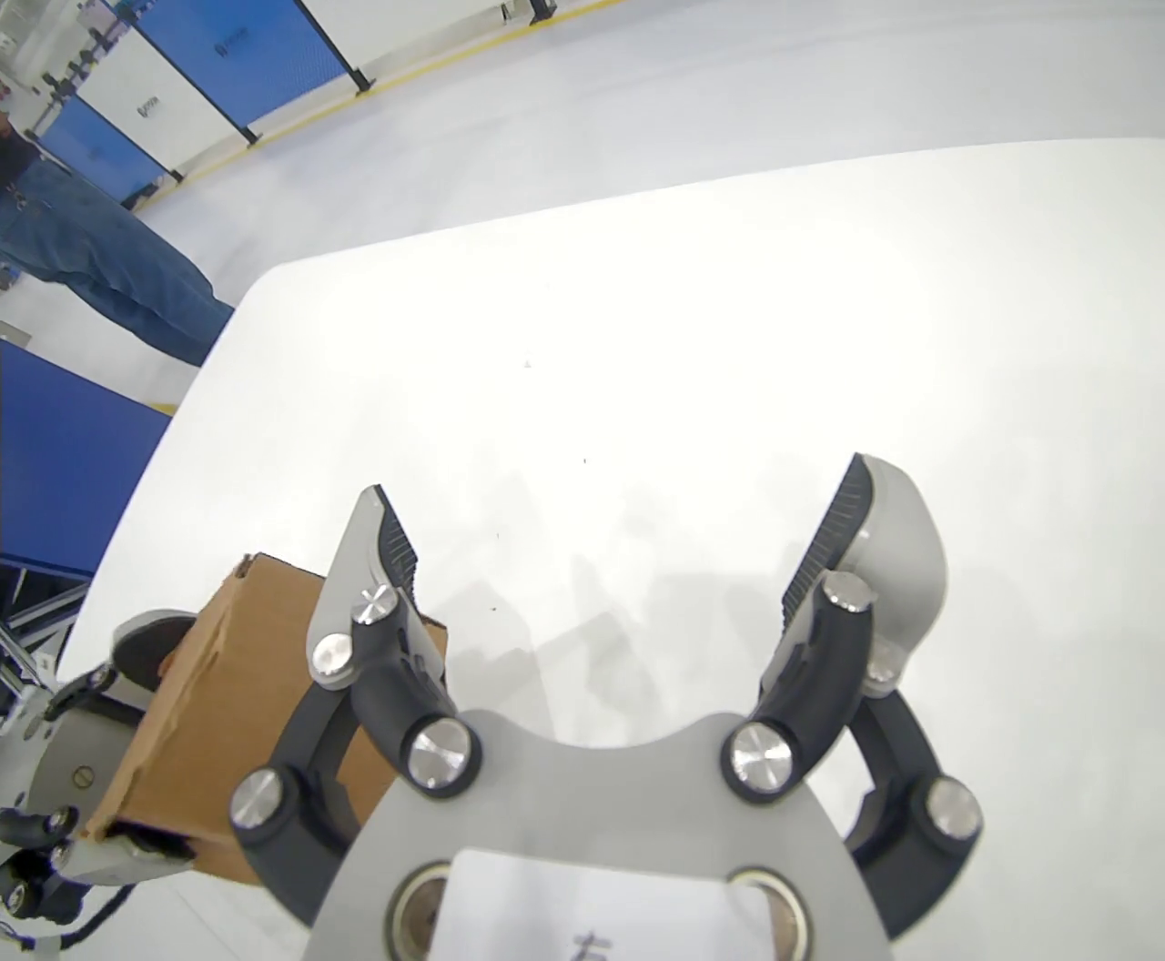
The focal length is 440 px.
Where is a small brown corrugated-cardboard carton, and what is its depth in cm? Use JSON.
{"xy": [237, 679], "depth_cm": 12.8}
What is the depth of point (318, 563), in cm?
34.1
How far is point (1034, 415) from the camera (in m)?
0.22
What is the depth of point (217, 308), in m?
1.33
